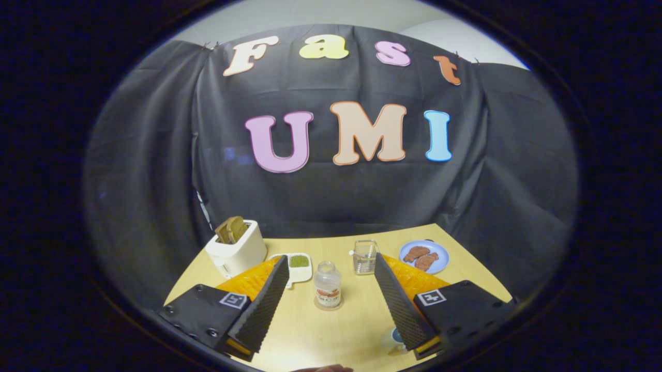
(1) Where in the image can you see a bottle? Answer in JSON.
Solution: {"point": [327, 284]}
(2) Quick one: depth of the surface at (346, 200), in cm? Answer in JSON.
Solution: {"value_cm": 78.7}
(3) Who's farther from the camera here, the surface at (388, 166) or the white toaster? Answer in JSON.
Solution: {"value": "surface at (388, 166)"}
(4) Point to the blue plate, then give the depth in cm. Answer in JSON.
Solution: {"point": [437, 266], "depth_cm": 46.1}
